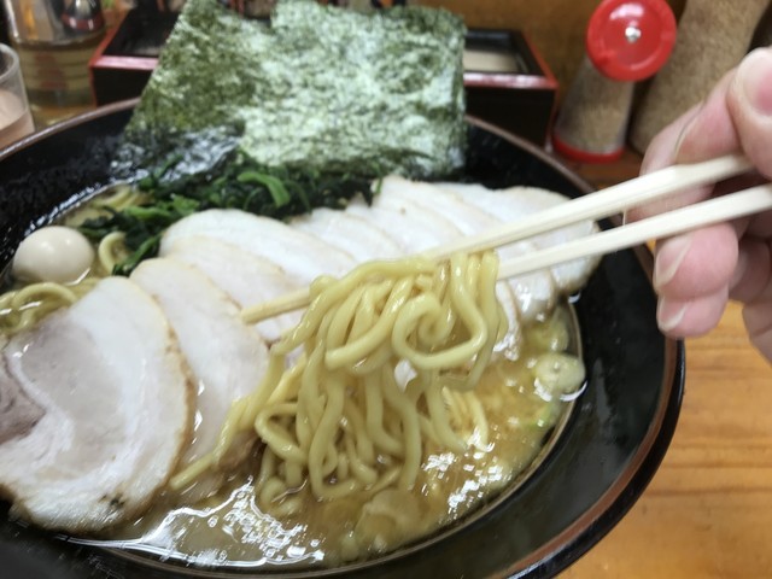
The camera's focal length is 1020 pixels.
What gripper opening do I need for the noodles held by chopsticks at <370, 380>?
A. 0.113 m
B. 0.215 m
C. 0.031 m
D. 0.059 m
D
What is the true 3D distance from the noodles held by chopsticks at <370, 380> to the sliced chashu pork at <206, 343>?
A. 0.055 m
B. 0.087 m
A
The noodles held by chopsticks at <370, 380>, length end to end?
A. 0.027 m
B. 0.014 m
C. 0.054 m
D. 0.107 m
D
